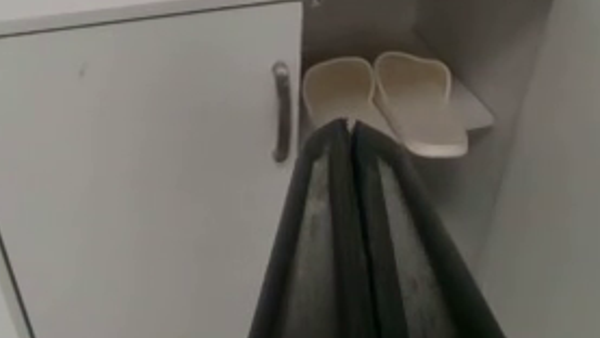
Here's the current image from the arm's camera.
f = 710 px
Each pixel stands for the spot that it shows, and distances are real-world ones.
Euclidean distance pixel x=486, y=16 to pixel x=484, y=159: 132 mm.
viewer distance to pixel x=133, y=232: 486 mm.
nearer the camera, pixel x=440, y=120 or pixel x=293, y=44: Pixel x=293, y=44.
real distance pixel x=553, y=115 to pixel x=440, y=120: 94 mm.
